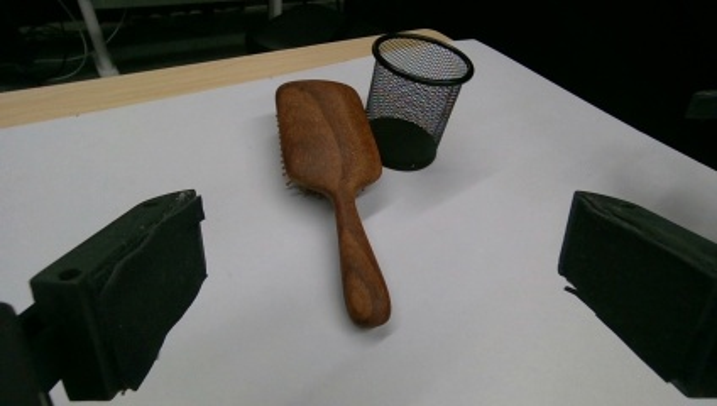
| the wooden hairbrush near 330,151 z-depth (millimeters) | 297 |
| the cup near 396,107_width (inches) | 3.0 |
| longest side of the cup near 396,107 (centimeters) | 12.6 |
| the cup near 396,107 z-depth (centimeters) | 31.6 |
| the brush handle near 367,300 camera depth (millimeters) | 234 |
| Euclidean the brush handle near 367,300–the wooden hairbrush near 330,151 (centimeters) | 12.5 |
